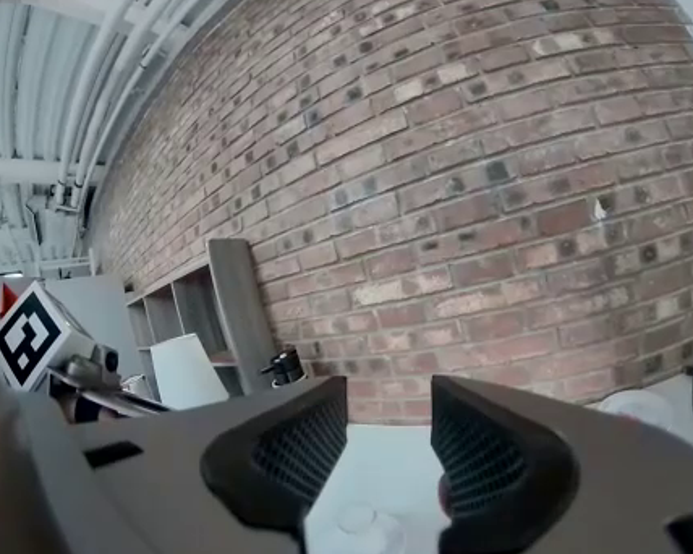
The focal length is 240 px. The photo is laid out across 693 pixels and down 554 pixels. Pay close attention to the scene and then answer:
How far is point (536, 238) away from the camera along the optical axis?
36.5 centimetres

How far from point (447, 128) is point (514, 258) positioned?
0.29m

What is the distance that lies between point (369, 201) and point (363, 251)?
0.369 feet

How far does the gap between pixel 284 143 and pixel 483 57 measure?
0.53 meters

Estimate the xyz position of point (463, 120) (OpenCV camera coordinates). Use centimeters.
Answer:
(22.5, -31.1, 39.3)

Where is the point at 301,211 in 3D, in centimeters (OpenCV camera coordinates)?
(-11.6, -16.5, 61.2)

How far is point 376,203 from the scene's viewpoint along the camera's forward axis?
510 millimetres

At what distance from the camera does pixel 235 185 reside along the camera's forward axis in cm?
73.3

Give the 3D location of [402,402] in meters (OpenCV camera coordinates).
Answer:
(0.128, 0.307, 0.553)

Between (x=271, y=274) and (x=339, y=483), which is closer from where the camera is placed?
(x=339, y=483)

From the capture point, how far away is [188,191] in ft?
2.91

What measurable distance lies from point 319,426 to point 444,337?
451mm

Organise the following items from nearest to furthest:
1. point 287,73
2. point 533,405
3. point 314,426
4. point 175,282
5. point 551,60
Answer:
1. point 533,405
2. point 314,426
3. point 551,60
4. point 287,73
5. point 175,282

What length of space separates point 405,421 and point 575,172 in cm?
66.8

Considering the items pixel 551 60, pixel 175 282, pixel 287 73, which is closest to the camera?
pixel 551 60

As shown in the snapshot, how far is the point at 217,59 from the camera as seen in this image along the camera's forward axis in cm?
75.1

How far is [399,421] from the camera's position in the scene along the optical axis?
1.853 ft

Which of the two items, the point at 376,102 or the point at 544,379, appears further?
the point at 376,102

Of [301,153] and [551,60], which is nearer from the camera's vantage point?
[551,60]

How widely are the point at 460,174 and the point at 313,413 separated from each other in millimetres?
474

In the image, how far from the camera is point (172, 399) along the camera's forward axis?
1.516 ft

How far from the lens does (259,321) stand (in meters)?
0.70

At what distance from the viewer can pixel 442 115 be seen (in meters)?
0.41
